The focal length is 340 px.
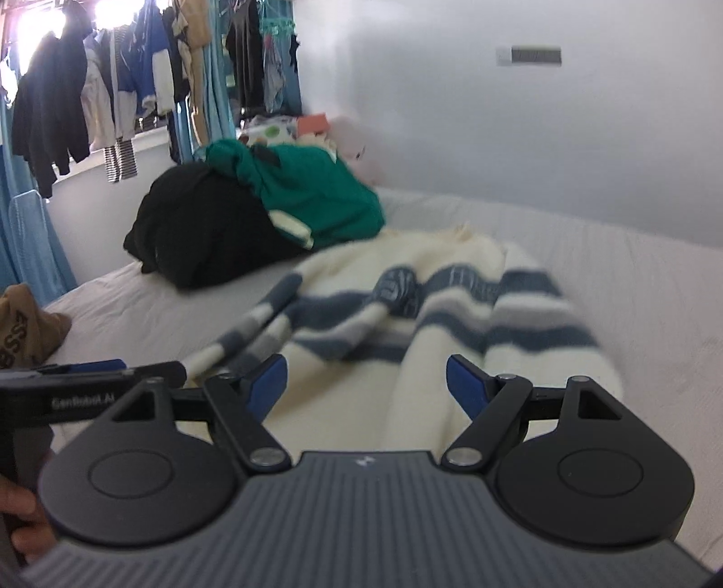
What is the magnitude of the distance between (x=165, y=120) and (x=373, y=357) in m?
1.844

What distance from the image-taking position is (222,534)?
3.6 cm

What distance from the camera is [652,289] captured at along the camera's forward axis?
39.3 cm

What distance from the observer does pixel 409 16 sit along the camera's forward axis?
141.7 centimetres

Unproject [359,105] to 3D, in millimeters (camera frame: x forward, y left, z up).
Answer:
(1924, 70, 1137)

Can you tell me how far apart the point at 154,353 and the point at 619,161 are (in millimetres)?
1705

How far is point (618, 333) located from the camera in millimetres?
335

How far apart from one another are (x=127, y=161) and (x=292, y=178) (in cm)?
161.7

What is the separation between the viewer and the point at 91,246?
173.4cm

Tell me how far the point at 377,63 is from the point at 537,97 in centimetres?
98.3

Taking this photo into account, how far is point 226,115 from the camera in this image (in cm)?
159.7

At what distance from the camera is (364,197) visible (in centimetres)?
71.2

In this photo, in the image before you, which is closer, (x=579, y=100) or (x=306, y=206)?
(x=306, y=206)

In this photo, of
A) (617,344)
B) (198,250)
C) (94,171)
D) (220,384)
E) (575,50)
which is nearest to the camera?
(220,384)

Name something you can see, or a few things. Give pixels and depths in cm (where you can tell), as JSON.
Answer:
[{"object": "green garment", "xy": [312, 195], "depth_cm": 61.6}, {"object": "brown garment", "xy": [27, 330]}, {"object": "sweater", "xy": [407, 326]}, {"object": "black garment", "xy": [204, 231], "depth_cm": 53.8}]

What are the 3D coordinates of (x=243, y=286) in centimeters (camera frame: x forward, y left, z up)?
(56.7, 22.4, -0.4)

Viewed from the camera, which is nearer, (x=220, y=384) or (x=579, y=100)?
(x=220, y=384)

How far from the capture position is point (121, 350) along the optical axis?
0.420m
